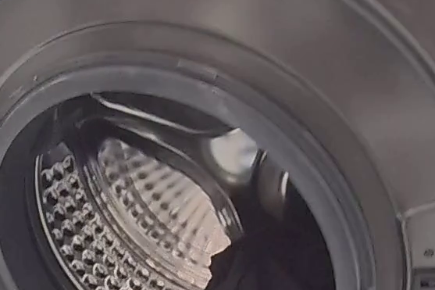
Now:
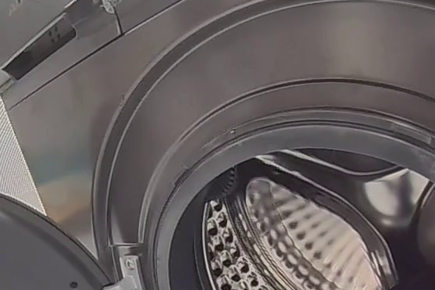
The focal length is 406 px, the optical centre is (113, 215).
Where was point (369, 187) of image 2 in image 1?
[213, 145]
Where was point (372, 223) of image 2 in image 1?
[217, 181]
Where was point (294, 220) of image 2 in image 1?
[149, 182]
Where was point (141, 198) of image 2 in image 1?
out of view
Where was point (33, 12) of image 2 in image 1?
out of view
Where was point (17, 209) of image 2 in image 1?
out of view
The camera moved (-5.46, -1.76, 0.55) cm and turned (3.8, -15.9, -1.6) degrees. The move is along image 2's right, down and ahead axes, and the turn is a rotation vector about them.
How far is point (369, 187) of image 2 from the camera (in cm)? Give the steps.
In image 1: (213, 145)
Lens distortion: too large to triangulate
Depth ≈ 46.2 cm
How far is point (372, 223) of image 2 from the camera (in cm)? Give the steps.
In image 1: (217, 181)
Lens distortion: too large to triangulate
Depth ≈ 47.5 cm
